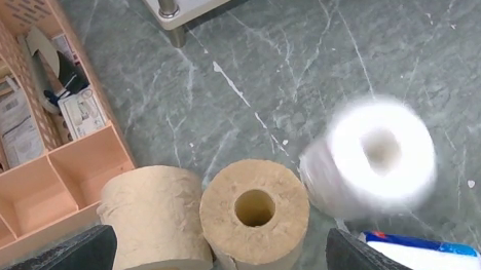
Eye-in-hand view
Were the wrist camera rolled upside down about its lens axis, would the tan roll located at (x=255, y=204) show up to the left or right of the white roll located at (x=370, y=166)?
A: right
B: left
A: right
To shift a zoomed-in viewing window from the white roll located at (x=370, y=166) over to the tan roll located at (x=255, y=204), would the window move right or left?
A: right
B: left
B: left
